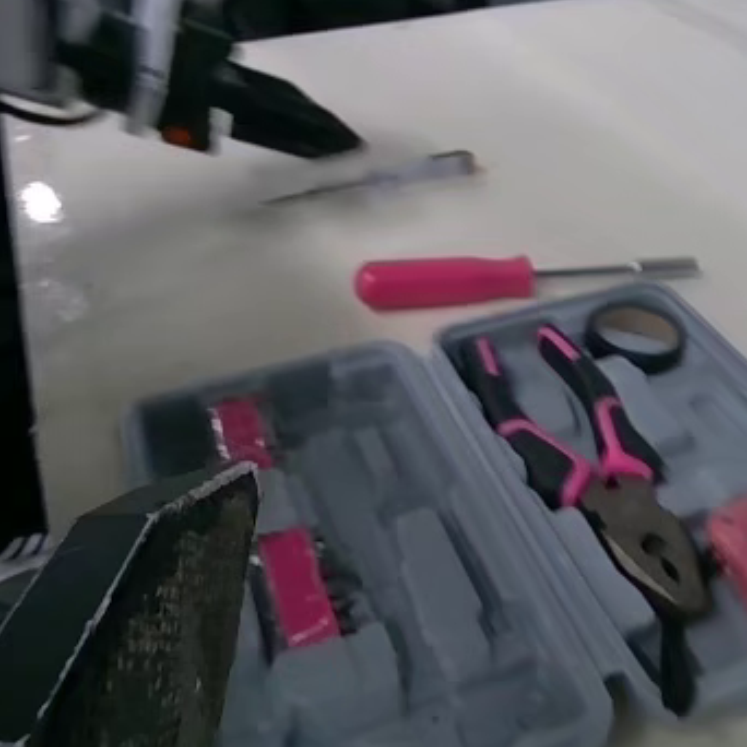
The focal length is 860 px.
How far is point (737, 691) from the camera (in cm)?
24.2
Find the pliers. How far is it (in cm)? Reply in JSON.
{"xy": [645, 536], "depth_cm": 28.3}
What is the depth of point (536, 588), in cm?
26.5
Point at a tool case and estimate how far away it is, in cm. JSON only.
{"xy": [490, 645], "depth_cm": 25.8}
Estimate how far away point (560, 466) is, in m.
0.304
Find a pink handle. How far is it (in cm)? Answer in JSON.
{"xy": [392, 282], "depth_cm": 39.4}
